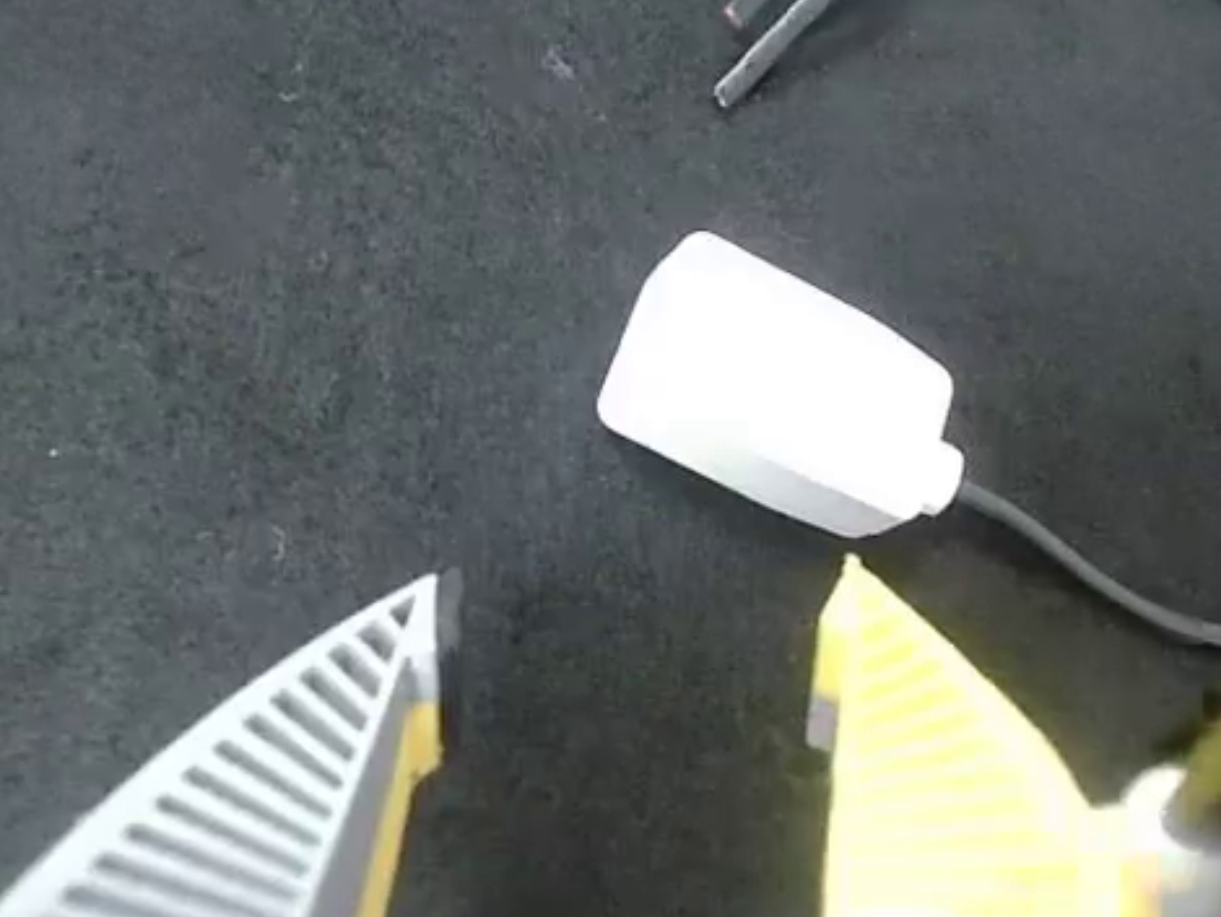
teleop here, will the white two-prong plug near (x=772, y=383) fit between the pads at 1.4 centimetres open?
nope

